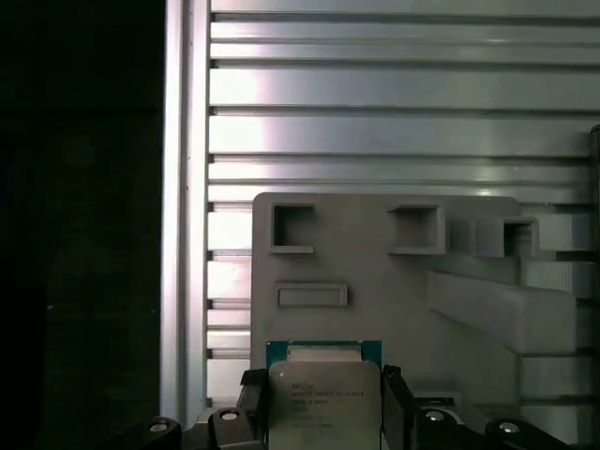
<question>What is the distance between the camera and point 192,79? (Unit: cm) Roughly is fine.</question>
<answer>33 centimetres</answer>
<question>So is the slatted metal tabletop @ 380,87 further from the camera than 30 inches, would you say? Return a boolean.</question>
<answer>false</answer>
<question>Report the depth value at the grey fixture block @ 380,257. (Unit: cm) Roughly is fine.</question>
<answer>32 centimetres</answer>
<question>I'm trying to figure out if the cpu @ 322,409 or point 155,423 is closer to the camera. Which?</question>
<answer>point 155,423</answer>
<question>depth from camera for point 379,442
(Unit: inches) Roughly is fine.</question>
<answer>6 inches</answer>
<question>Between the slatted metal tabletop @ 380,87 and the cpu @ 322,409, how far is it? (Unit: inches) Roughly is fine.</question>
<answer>10 inches</answer>
